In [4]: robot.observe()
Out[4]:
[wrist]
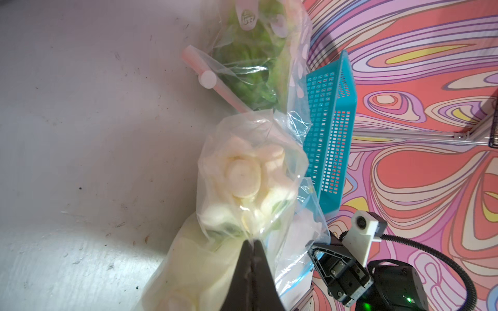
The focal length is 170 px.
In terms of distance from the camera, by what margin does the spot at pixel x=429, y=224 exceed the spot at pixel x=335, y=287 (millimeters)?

Estimated 351 millimeters.

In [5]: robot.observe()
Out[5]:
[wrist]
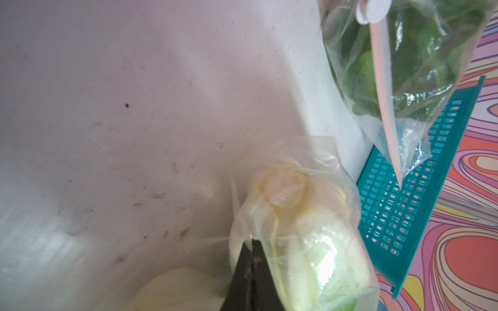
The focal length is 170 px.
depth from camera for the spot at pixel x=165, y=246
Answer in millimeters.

The depth is 114 millimeters.

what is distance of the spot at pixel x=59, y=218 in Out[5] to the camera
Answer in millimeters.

That's 77 millimeters.

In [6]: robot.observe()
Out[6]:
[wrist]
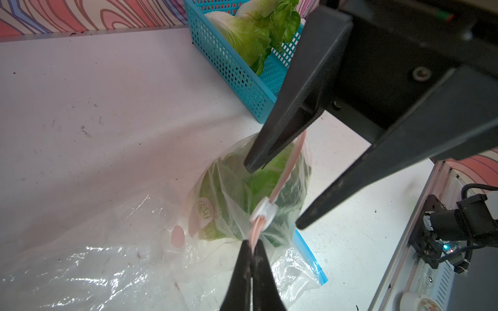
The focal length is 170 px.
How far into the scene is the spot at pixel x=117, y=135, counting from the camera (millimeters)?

Estimated at 291 millimeters.

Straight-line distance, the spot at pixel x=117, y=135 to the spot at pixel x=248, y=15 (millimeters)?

About 380 millimeters apart.

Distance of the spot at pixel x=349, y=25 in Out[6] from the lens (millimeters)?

Depth: 81 millimeters.

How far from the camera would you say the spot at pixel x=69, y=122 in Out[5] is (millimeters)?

The spot at pixel x=69, y=122 in Out[5] sits about 70 millimeters away.

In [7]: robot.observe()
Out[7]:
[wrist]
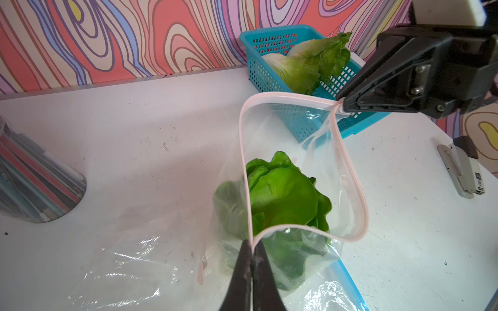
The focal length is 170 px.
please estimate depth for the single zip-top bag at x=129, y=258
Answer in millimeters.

I'd estimate 257 millimeters.

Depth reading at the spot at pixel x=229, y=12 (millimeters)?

Looks like 455 millimeters.

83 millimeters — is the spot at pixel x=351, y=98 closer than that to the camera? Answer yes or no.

No.

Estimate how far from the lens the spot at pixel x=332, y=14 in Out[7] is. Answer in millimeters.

Its depth is about 595 millimeters.

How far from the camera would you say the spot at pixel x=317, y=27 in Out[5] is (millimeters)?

Close to 151 millimeters.

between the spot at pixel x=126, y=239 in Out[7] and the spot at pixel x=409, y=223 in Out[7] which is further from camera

I think the spot at pixel x=409, y=223 in Out[7].

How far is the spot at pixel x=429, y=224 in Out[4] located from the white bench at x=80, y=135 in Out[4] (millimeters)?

Estimated: 998 millimeters.

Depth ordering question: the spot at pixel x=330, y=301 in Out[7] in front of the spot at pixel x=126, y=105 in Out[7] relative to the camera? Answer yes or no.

Yes.

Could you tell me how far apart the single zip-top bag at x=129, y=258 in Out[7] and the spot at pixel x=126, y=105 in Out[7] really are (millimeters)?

Roughly 305 millimeters in a straight line.

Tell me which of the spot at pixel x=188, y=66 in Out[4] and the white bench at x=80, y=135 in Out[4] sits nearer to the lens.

The white bench at x=80, y=135 in Out[4] sits closer.

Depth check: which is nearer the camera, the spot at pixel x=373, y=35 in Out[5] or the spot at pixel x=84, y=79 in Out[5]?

The spot at pixel x=84, y=79 in Out[5] is nearer.

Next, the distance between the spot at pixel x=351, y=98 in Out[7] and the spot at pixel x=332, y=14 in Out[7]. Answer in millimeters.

approx 596 millimeters

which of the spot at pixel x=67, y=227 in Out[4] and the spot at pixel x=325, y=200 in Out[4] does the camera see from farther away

The spot at pixel x=325, y=200 in Out[4].

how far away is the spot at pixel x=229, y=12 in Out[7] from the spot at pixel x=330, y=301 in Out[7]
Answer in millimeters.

I get 618 millimeters.

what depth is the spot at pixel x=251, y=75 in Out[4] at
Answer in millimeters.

Around 184 millimeters.

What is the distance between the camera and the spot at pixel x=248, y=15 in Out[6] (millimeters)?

The spot at pixel x=248, y=15 in Out[6] sits about 420 millimeters away.

